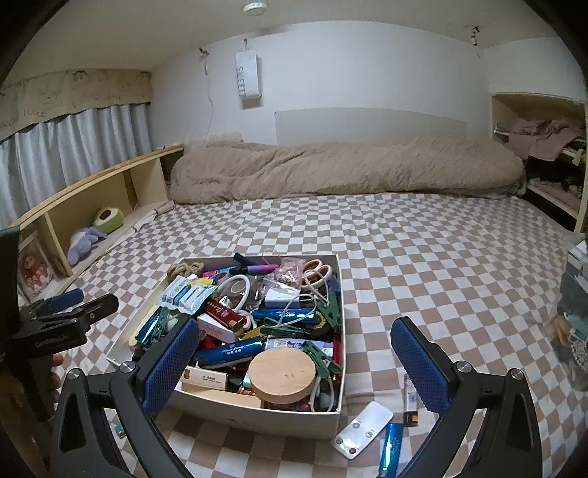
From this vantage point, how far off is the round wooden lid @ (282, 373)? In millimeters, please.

Around 198 mm.

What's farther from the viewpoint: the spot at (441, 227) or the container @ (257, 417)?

The spot at (441, 227) is further.

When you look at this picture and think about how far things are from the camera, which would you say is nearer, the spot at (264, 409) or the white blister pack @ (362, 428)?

The spot at (264, 409) is closer.

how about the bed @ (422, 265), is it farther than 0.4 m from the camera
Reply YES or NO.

YES

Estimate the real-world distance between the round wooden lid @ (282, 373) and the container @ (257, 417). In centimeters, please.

Roughly 5.6 cm.

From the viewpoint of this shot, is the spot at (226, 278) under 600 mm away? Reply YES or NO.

YES

